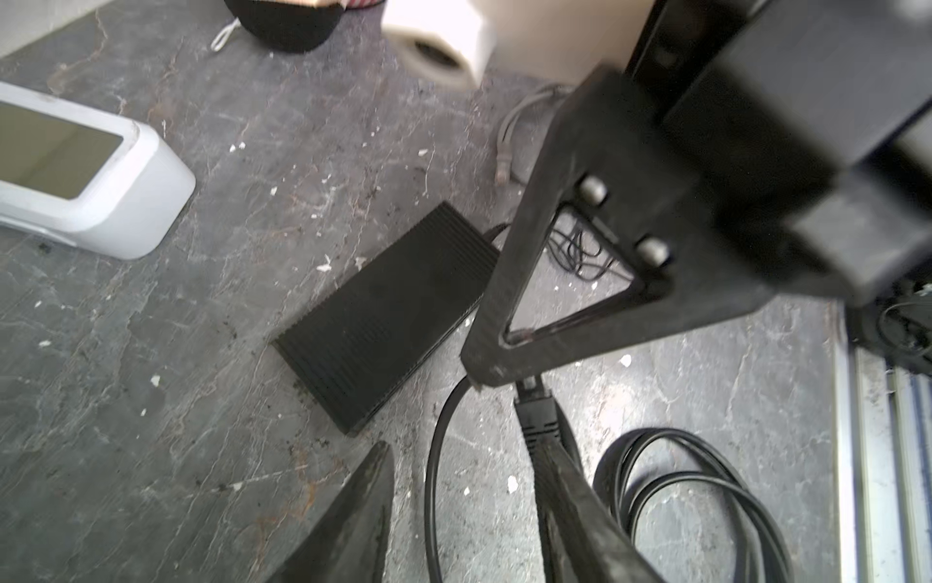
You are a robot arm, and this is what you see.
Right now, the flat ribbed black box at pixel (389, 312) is 5 in from the gripper tips.
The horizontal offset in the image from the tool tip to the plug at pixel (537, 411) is 1 in to the right.
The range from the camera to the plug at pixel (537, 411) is 4 in.
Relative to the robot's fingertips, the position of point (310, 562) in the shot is lower.
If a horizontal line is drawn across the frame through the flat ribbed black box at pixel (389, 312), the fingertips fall below it.
